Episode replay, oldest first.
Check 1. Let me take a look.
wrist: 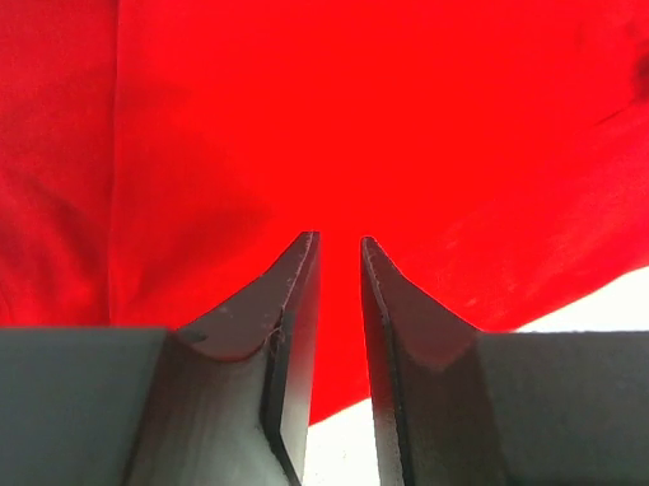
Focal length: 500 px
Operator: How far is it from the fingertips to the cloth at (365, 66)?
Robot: around 0.06 metres
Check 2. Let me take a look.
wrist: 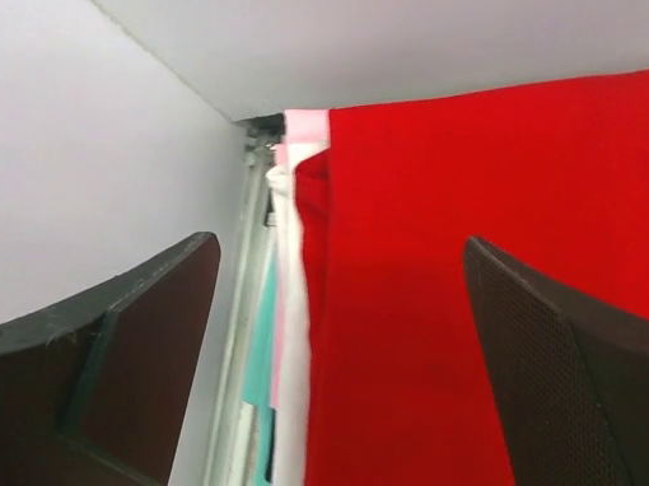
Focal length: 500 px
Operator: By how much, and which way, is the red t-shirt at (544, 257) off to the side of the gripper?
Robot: right by 0.08 metres
